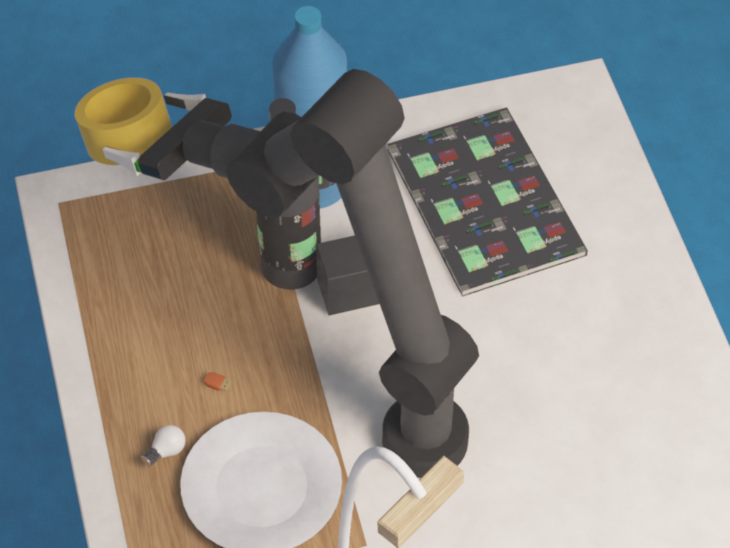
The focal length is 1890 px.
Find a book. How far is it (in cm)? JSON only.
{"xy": [486, 201], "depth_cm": 238.9}
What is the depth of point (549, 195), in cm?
239.4
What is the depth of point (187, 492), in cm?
214.9
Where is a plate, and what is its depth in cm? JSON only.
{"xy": [261, 481], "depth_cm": 216.8}
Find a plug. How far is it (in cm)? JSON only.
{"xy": [217, 382], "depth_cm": 223.8}
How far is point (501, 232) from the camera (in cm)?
236.0
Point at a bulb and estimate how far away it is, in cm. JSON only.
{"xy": [165, 444], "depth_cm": 216.7}
